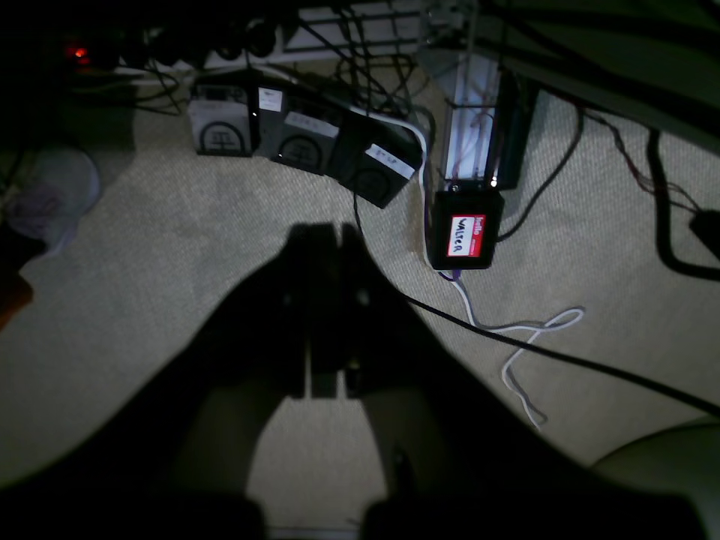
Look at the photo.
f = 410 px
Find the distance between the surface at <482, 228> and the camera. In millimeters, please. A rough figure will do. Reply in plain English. The distance from the camera to the surface at <482, 228> comes out to 698 mm.
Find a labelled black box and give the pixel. <465, 232>
